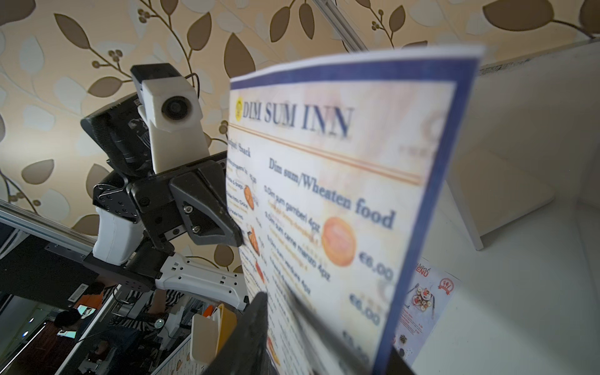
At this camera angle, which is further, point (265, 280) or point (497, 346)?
point (497, 346)

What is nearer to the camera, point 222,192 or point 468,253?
point 222,192

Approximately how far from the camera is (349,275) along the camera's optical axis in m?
0.061

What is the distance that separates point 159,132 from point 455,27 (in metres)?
0.679

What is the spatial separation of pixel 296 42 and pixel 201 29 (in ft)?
0.960

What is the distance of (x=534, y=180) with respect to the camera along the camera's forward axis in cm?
31.6

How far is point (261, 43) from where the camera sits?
0.679m

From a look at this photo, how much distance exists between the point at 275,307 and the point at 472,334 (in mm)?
319

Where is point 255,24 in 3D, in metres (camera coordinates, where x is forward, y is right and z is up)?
(0.660, -0.157, 0.467)

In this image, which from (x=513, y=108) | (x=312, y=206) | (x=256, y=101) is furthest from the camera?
(x=513, y=108)

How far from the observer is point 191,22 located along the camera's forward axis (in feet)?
1.998

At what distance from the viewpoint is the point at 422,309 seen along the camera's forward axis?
1.120 ft

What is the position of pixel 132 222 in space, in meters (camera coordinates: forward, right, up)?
(0.368, -0.302, -0.063)

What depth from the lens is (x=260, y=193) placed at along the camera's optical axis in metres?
0.102

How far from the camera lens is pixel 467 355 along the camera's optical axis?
27.5 centimetres

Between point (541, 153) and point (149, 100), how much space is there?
518 mm

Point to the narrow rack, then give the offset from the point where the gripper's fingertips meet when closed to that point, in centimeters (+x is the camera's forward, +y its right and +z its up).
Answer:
(487, 194), offset (25.9, 30.8, 3.3)

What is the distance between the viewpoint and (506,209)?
323 millimetres

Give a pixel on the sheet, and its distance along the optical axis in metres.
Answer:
(340, 162), 0.055 metres
